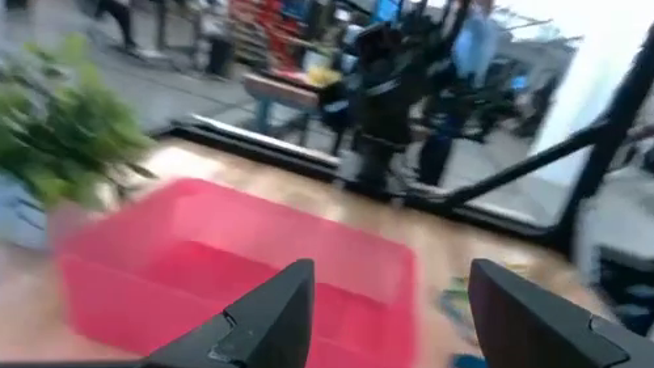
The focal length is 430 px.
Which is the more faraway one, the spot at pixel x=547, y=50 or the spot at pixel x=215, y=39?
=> spot at pixel x=215, y=39
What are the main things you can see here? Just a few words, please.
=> Pink bin, green plant, black gripper fingers, black metal frame
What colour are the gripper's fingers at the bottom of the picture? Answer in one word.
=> Black
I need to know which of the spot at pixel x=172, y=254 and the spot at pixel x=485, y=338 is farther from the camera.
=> spot at pixel x=172, y=254
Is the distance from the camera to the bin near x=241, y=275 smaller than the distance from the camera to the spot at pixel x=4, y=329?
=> no
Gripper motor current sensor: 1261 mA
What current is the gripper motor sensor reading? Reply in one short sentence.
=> The gripper motor current sensor reads 1261 mA.
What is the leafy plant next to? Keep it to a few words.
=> The pink bin
